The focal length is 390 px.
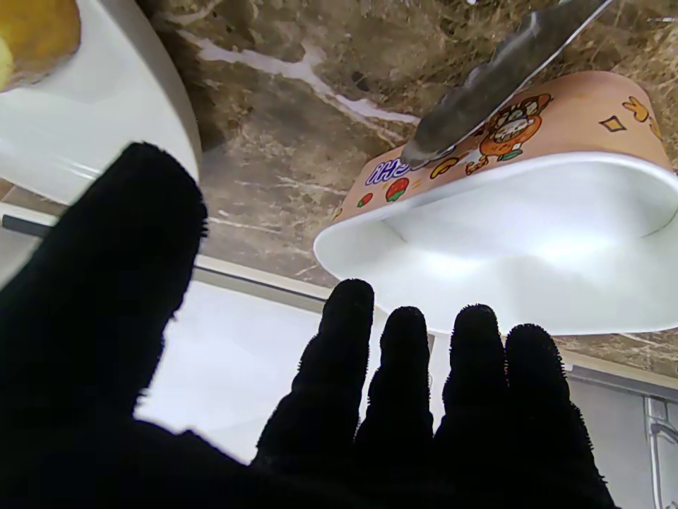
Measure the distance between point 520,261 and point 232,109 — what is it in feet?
0.652

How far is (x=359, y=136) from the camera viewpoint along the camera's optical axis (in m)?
0.208

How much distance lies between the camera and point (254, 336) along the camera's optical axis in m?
0.500

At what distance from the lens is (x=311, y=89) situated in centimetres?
19.2

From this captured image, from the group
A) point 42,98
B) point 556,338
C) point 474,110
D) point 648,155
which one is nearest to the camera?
point 648,155

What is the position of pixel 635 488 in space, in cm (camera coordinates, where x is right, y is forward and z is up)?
(31.2, 37.3, -24.6)

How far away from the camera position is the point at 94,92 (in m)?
0.222

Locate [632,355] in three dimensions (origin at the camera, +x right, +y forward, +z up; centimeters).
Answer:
(26.8, 32.8, -9.2)

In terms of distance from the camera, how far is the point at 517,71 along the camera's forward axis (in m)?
0.129

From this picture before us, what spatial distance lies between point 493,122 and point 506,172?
3.7 centimetres

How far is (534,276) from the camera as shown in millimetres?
237

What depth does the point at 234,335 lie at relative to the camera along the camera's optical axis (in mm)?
502

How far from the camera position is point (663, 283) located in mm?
166

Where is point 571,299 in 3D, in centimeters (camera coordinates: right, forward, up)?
(13.8, 21.6, -2.6)

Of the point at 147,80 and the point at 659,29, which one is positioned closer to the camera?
the point at 659,29

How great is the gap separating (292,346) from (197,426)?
0.137 meters

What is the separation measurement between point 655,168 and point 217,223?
0.317 metres

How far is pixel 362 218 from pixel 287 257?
7.82 inches

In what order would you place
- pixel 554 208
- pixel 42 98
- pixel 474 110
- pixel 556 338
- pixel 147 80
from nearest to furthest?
pixel 474 110 → pixel 147 80 → pixel 554 208 → pixel 42 98 → pixel 556 338

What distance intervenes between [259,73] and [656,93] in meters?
0.173

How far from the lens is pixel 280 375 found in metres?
0.471

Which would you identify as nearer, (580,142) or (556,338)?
(580,142)

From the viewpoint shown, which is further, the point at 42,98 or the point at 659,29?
the point at 42,98
